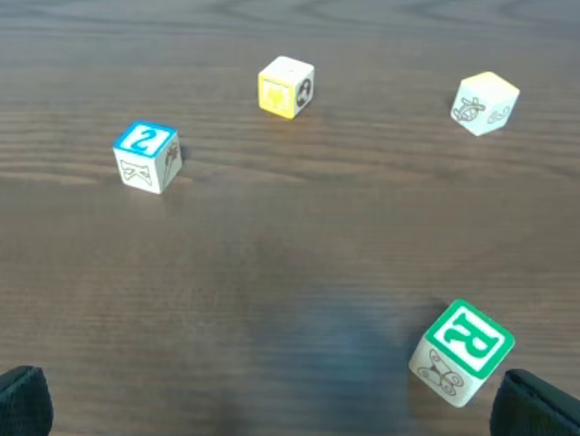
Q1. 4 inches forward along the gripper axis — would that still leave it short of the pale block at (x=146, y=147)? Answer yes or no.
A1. yes

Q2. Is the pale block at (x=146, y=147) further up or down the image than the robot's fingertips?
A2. In the image, the pale block at (x=146, y=147) appears further up.

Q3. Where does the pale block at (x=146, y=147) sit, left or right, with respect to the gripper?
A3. Left for the pale block at (x=146, y=147).

